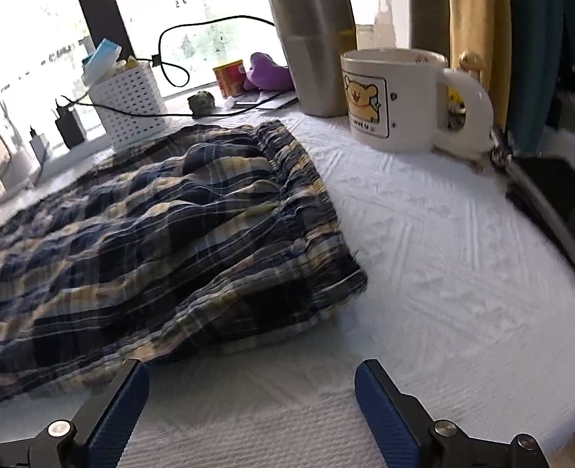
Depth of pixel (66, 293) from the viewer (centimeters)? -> 14.9
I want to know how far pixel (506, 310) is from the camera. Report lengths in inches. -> 5.0
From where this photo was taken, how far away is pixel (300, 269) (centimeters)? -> 13.3
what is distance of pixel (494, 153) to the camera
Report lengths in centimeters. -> 21.3
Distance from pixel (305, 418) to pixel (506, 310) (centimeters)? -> 11.2
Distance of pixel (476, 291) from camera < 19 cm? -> yes
